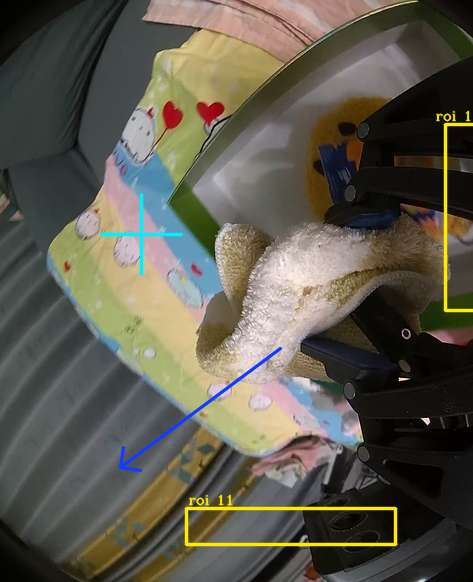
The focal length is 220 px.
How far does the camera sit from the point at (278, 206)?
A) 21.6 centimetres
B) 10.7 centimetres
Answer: A
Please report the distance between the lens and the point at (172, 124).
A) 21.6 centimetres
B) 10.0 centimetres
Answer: A
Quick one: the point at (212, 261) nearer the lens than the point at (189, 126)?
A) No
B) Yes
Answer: A
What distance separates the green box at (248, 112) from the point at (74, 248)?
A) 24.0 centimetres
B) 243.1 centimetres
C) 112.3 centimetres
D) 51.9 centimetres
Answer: D
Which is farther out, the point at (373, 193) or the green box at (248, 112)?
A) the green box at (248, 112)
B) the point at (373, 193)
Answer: A
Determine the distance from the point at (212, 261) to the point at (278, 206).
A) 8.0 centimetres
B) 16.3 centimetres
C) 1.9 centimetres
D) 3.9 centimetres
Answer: B
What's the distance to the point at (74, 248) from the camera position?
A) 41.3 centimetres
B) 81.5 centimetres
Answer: A
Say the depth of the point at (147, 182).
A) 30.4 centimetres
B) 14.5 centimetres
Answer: A
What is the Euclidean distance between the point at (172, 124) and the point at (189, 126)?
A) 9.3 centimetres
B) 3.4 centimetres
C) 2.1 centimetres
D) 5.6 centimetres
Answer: B
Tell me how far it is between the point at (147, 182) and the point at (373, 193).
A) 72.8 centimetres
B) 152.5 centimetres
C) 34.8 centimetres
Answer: C
